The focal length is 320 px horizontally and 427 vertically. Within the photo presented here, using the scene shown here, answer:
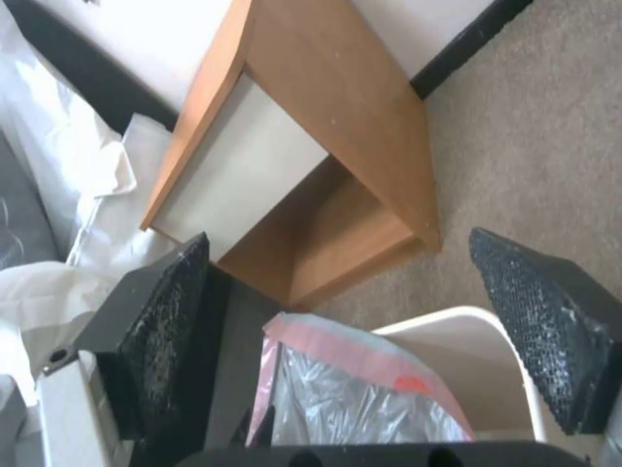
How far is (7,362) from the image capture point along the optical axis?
0.426 m

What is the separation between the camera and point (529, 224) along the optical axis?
19.93 inches

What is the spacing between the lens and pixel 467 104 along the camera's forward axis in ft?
2.217

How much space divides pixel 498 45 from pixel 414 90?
0.597 feet

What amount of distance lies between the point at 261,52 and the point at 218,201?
21.8cm

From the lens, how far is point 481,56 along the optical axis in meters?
0.683

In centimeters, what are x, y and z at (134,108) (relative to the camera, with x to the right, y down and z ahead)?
(-45.2, -23.7, 79.4)

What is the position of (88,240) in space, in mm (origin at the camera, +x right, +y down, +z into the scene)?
(-463, 13, 645)

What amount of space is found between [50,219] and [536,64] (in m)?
1.077

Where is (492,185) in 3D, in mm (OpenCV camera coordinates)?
(336, -65, 576)

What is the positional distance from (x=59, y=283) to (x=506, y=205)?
0.762 metres

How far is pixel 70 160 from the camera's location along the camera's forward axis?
70.9cm

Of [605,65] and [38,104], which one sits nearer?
[605,65]

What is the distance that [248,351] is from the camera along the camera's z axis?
815 millimetres

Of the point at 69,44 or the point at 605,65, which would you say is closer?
the point at 605,65

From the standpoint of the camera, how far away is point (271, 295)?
2.638 feet

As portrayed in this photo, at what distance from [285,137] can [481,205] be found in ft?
1.262

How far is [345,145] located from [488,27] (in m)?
0.431

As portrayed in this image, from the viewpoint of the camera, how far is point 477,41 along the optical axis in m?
0.676

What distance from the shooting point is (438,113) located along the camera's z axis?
0.732 metres
